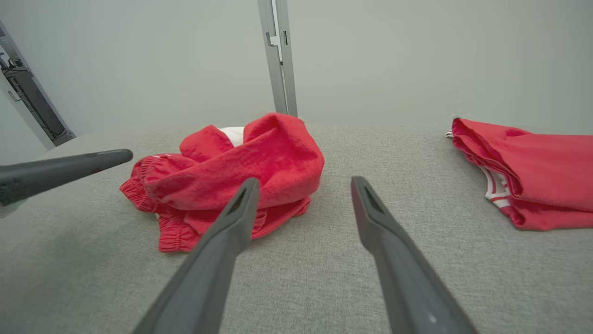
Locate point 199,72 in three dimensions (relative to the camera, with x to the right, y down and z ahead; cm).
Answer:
(-32.0, -31.4, 76.1)

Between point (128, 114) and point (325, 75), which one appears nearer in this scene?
point (325, 75)

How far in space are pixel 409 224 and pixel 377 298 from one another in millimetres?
80

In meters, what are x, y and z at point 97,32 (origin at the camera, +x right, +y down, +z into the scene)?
(-0.668, -0.451, 0.740)

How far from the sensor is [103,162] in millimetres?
179

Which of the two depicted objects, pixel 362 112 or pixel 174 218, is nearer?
pixel 174 218

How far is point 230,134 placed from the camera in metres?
0.230

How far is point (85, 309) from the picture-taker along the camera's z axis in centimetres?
18.4

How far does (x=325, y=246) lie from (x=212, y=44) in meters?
0.727

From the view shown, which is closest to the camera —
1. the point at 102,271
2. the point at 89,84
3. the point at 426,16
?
the point at 102,271

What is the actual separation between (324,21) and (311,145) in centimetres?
56.0

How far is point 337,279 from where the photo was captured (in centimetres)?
18.2

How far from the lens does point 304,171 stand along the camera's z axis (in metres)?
0.188

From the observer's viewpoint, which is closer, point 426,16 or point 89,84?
point 426,16

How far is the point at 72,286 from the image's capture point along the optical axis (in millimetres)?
201

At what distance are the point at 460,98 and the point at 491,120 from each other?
4.96 inches

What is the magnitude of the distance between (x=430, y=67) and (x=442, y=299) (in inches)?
28.67

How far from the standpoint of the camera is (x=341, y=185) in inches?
10.53

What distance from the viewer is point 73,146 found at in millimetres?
477

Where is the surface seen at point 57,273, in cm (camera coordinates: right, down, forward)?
(-23.5, 10.6, 21.3)

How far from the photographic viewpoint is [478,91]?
24.94 inches

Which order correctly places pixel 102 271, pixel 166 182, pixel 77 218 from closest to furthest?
pixel 166 182
pixel 102 271
pixel 77 218

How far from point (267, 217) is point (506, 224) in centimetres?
22.1
